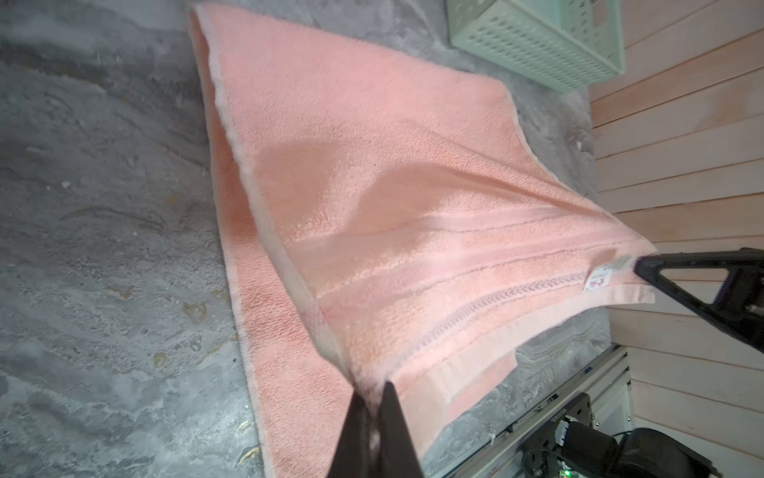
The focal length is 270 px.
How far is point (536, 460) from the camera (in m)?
0.38
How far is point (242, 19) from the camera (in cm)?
18.8
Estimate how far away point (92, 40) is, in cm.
16.9
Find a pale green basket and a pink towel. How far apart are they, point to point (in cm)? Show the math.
Pale green basket: pixel (539, 37), depth ≈ 33.3 cm
Pink towel: pixel (407, 132), depth ≈ 23.5 cm
Difference across the image ≈ 23.2 cm
Depth difference = 33.3 - 23.5 = 9.8 cm
Distance = sqrt(difference across the image^2 + depth difference^2) = sqrt(23.2^2 + 9.8^2) = 25.2 cm
